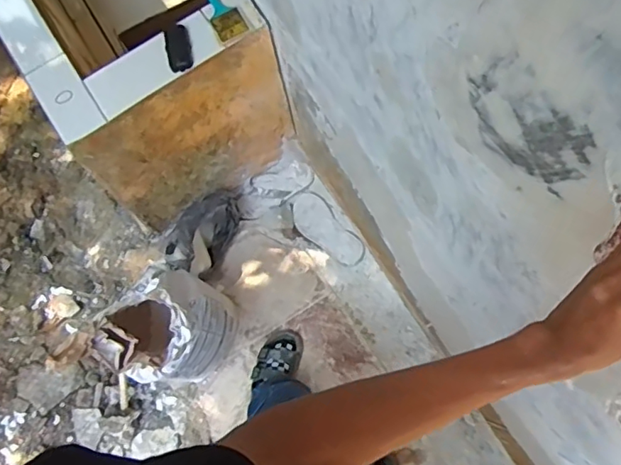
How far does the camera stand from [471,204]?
0.765 metres

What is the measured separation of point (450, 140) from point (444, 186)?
115 millimetres

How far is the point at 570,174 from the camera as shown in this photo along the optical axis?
0.520 metres

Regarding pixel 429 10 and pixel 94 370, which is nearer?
pixel 429 10

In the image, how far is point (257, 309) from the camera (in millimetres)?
1629

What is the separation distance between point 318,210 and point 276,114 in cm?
33.0

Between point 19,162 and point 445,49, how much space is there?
5.862ft

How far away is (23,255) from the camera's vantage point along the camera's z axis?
1912 mm

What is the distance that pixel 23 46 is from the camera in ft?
4.281

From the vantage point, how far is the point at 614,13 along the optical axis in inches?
14.50

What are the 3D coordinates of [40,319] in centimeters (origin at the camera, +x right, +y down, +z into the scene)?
(-90.9, 29.3, 185.1)

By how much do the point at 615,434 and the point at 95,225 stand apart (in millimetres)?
1643

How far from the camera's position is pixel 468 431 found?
1.459 metres

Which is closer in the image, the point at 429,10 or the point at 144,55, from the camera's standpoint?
the point at 429,10

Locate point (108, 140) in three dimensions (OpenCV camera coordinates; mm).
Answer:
(-458, -208, 1241)

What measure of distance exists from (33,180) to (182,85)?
3.321 feet

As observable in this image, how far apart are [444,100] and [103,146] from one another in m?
0.862

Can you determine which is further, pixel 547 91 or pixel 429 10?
pixel 429 10

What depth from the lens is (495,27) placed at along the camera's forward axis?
50.0 cm

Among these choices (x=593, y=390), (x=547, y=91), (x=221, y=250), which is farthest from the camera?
(x=221, y=250)

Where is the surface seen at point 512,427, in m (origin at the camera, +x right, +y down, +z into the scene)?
(0.473, 0.455, 1.248)

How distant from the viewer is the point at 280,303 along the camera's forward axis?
1.619m

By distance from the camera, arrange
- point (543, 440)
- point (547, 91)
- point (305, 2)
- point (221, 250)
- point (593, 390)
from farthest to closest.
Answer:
1. point (221, 250)
2. point (543, 440)
3. point (305, 2)
4. point (593, 390)
5. point (547, 91)
